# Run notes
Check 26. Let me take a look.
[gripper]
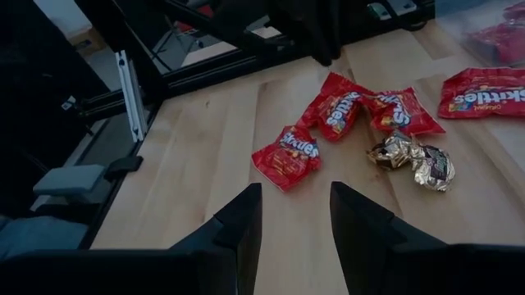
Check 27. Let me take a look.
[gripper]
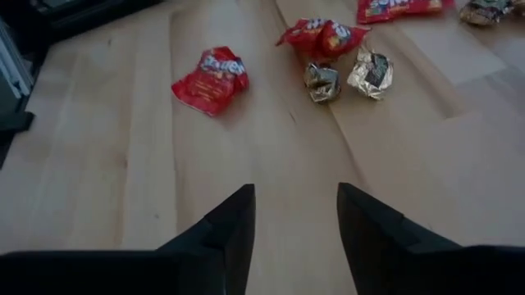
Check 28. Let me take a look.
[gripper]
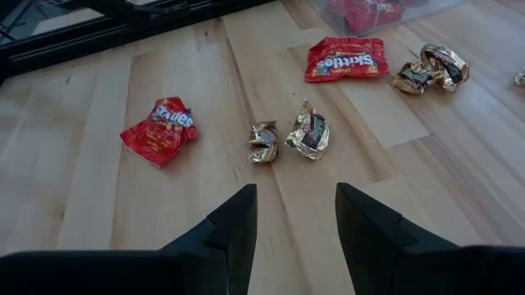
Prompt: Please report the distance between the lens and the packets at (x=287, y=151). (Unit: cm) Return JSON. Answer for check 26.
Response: {"answer_cm": 28.0}

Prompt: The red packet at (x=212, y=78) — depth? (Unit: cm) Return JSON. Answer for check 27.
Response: {"answer_cm": 25.1}

